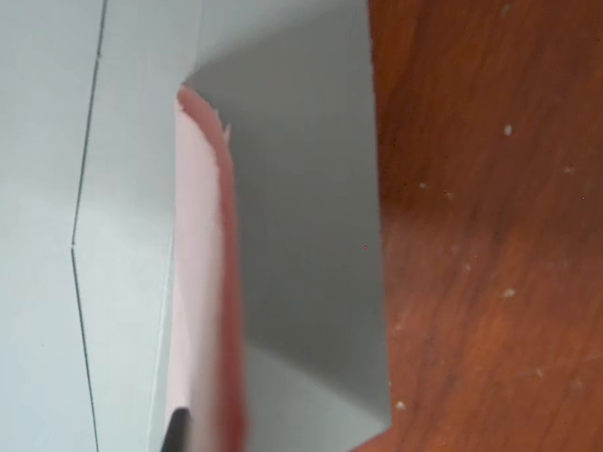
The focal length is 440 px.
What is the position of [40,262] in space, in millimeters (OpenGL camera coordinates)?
(-77, -11, -117)

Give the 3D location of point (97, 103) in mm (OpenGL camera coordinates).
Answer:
(-47, 27, -94)

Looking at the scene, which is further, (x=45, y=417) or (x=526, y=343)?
(x=45, y=417)

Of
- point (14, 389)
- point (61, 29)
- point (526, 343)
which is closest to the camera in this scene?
point (61, 29)

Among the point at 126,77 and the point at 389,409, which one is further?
the point at 389,409

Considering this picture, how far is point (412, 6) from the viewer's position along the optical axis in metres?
0.08

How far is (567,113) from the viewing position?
0.09 metres

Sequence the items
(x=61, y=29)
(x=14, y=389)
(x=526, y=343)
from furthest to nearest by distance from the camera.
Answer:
(x=14, y=389)
(x=526, y=343)
(x=61, y=29)

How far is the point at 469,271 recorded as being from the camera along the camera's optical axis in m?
0.11

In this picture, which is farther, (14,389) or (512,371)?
(14,389)

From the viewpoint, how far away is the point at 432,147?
3.84 inches

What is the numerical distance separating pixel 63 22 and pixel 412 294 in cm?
10.0

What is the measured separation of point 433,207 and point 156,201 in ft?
0.21

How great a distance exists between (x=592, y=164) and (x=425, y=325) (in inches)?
1.85

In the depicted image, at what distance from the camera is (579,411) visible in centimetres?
13.0

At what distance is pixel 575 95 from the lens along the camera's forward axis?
0.303 ft

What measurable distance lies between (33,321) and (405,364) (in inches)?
4.35

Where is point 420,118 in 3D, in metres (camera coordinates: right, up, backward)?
(0.022, 0.020, -0.095)

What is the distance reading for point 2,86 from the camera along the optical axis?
9.2 cm

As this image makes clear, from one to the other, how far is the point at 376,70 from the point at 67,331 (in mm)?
114

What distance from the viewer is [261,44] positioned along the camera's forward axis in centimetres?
8.7

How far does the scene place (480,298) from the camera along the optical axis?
0.378 feet
